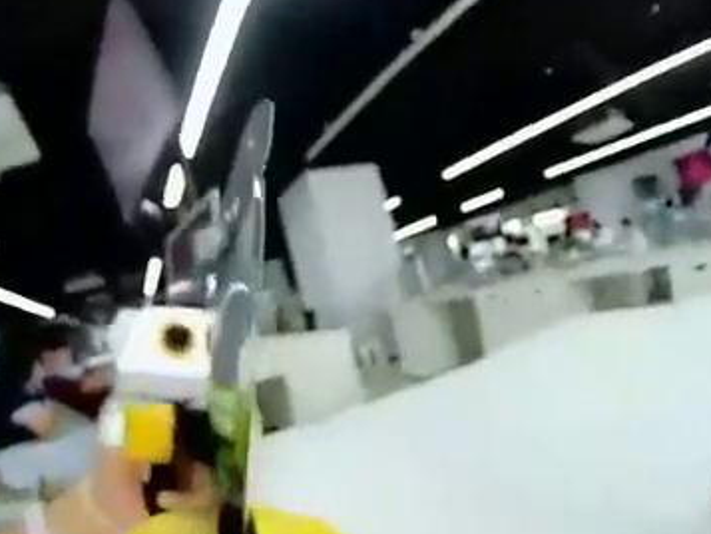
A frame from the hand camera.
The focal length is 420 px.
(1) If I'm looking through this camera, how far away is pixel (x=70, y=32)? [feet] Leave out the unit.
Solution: 5.9
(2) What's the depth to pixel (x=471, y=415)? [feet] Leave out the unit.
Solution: 1.6
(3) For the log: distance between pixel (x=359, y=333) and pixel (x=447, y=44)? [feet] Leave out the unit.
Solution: 10.3
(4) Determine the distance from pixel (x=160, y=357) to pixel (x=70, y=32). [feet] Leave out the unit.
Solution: 8.6
